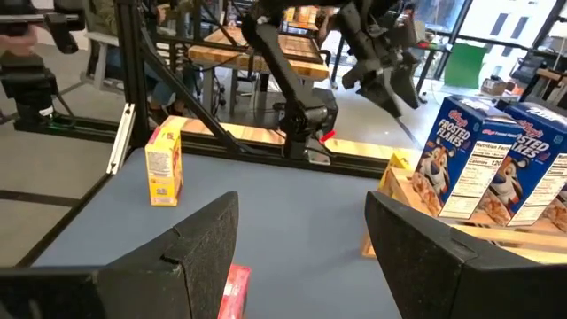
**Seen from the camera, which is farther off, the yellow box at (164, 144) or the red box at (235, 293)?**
yellow box

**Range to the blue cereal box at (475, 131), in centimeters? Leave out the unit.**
27.7

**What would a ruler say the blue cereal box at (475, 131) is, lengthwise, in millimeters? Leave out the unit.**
127

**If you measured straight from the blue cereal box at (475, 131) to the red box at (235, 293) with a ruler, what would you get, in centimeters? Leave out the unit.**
27.8

